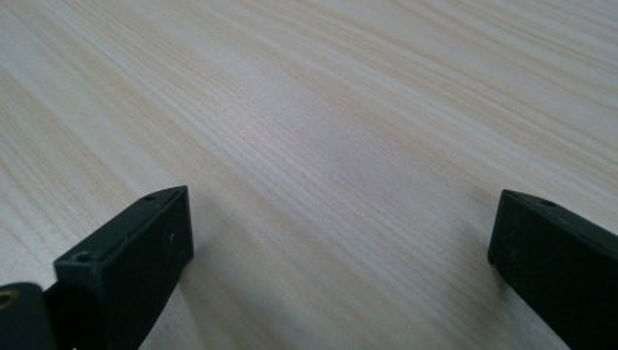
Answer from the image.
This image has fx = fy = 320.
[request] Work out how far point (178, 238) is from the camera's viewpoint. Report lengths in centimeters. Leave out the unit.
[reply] 7.4
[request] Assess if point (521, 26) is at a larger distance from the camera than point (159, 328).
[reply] Yes.
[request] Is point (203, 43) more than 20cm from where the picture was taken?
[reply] No.
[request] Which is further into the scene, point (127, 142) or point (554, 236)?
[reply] point (127, 142)
